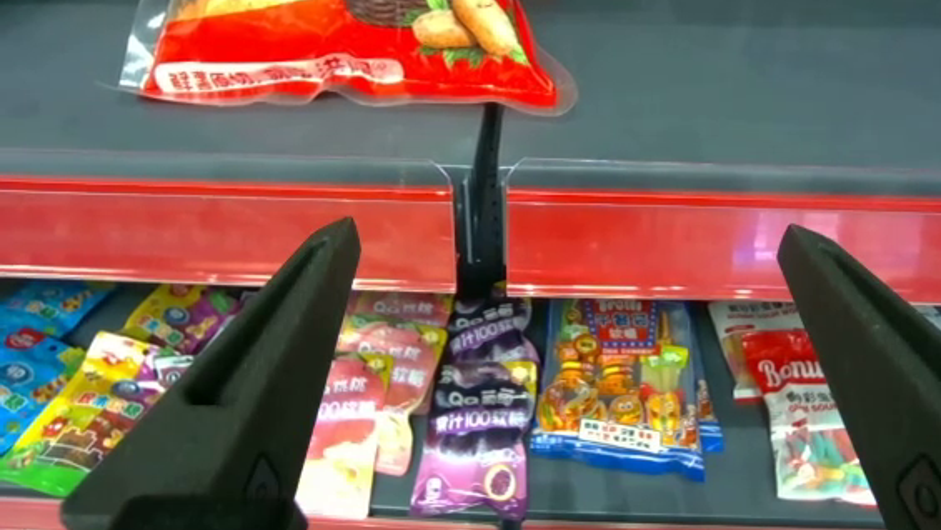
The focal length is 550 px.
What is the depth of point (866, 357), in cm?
9.4
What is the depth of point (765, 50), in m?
0.272
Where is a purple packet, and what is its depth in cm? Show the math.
Location: (472, 469)
Edges: (468, 506), (480, 362)
Span in pixels = √((480 - 468)² + (506 - 362)²) = 144 px
Actual span ≈ 15.3 cm
Distance = focal length · actual span / span in pixels = 550 · 15.3 / 144 = 58.4 cm
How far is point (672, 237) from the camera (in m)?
0.222
